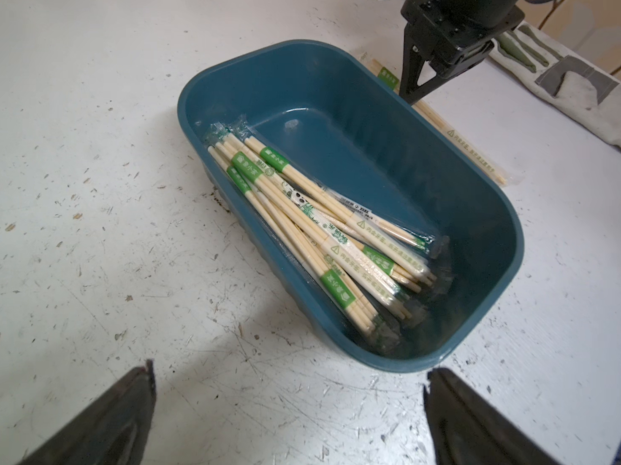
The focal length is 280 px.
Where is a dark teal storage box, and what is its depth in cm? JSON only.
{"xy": [313, 100], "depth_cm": 31.4}
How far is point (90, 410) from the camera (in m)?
0.073
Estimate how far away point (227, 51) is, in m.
0.345
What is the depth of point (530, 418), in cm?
19.7
